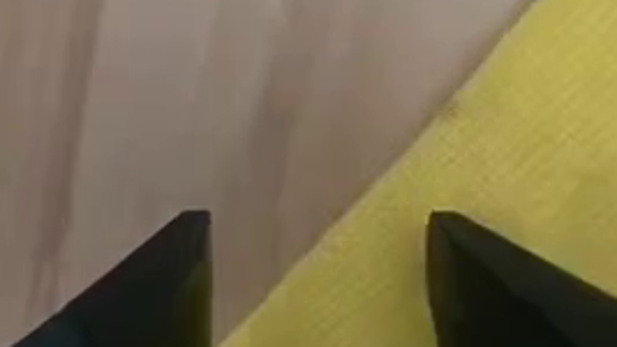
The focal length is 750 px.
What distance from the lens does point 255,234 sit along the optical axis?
5.17 inches

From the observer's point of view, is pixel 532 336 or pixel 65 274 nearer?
pixel 532 336

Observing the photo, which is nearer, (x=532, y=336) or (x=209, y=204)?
(x=532, y=336)

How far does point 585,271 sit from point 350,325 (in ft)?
0.12

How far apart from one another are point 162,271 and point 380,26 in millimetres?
65

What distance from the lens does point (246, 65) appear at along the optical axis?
0.423ft

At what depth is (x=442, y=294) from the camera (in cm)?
10.1

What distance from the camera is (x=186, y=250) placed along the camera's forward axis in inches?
3.64

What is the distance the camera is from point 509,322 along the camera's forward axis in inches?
3.19

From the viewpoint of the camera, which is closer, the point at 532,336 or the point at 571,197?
the point at 532,336

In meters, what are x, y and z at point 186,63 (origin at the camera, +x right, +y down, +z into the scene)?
(-0.021, -0.019, 0.129)

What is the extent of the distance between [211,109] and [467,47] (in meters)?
0.04

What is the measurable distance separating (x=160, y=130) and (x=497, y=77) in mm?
57

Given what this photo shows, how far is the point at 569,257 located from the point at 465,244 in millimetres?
37

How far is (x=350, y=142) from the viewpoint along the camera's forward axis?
5.16 inches

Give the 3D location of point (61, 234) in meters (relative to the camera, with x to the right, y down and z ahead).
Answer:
(-0.043, 0.011, 0.130)

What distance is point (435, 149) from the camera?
0.12 m

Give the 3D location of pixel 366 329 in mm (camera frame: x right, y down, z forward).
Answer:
(9, 25, 125)

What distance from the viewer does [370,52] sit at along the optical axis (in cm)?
13.0

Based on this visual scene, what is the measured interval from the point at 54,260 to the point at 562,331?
89mm

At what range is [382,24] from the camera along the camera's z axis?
13.0cm
